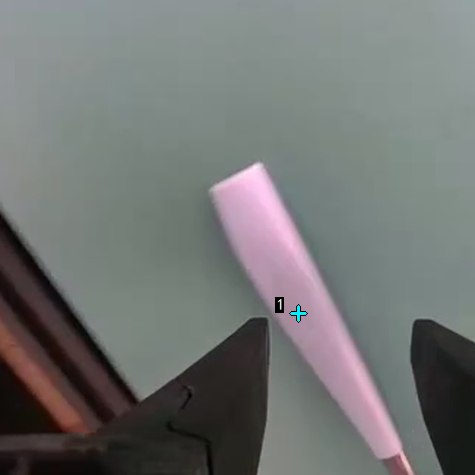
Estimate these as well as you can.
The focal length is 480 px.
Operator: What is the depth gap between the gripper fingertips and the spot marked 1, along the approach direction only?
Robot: about 49 millimeters
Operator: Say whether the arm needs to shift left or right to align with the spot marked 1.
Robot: left
